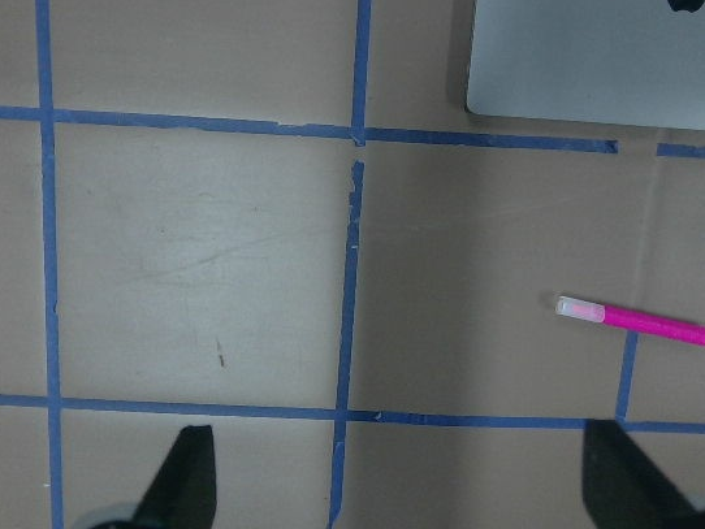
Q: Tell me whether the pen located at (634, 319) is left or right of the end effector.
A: Right, as far as I can tell.
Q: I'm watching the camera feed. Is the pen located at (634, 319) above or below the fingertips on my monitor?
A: In the 2D image, the pen located at (634, 319) is above the fingertips.
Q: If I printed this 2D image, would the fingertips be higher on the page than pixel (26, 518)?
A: Yes.
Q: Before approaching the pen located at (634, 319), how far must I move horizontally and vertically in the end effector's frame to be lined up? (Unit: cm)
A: It's 21.5 centimetres right and 5.9 centimetres down.
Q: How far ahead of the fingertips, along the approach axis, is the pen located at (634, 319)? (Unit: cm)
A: Roughly 32.3 centimetres.
